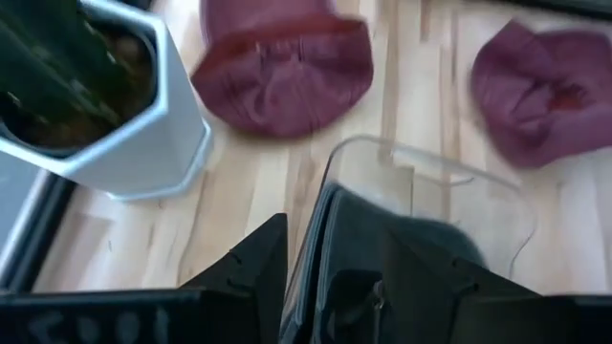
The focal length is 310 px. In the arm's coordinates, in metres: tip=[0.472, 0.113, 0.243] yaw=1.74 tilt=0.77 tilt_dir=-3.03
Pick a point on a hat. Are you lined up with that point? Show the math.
Hat: at (421, 243)
Going straight down, the gripper lands at: (312, 275)
Gap right in the picture ~ 0.020 m
Gap up in the picture ~ -0.010 m, after correcting for the viewing angle (in raw pixels, the point is above the landing spot)
Picture right, in the arm's axes = (cos(yaw), sin(yaw)) = (cos(1.74), sin(1.74)) = (-0.168, 0.986)
Picture up, in the arm's axes = (-sin(yaw), cos(yaw)) = (-0.986, -0.168)
Move = gap right * picture right + gap up * picture up = 0.020 * (-0.168, 0.986) + (-0.010) * (-0.986, -0.168) = (0.007, 0.021) m
Target = tip + move = (0.472, 0.113) + (0.007, 0.021) = (0.479, 0.134) m
Length of the move = sqrt(0.007**2 + 0.021**2) = 0.022 m
Lined up (within 0.02 m)? 0.022 >= 0.02, so no
